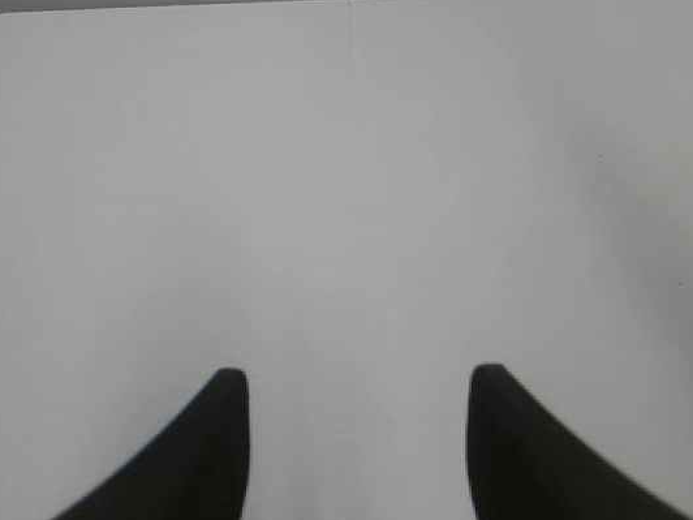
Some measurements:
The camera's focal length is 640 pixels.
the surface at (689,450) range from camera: 35.1 cm
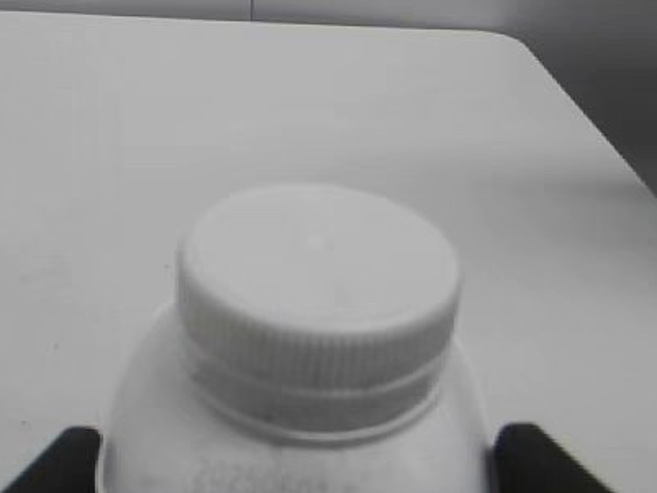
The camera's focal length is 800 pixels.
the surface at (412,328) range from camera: 9.8 cm
